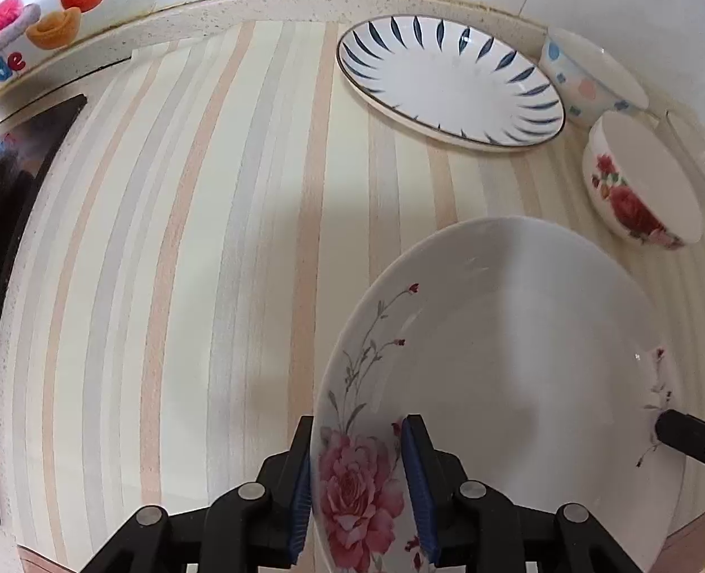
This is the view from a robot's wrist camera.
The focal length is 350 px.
The depth of the blue-leaf plate seen at [446, 81] is 9.8 inches.
In this image, the depth of the rose bowl seen at [638, 188] is roughly 5.9 inches.
The depth of the surface at [512, 89] is 9.6 inches.
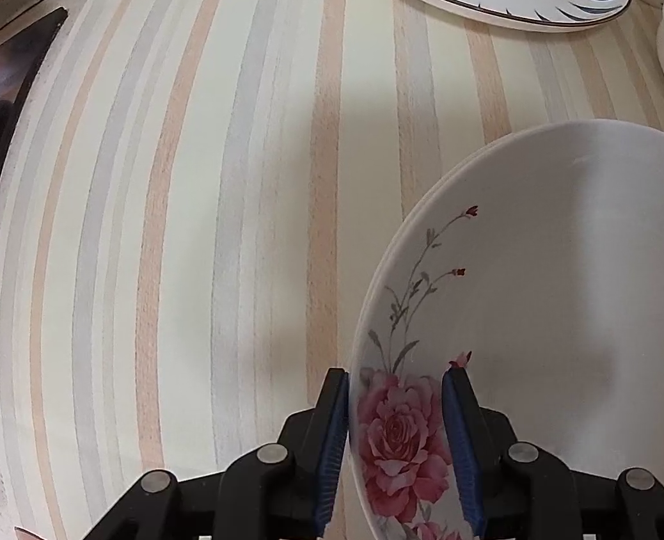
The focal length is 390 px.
The depth of the surface at [581, 187] is 4.9 inches.
In this image, the depth of the surface at [178, 396] is roughly 6.1 inches.
The depth of the surface at [620, 304] is 5.1 inches.
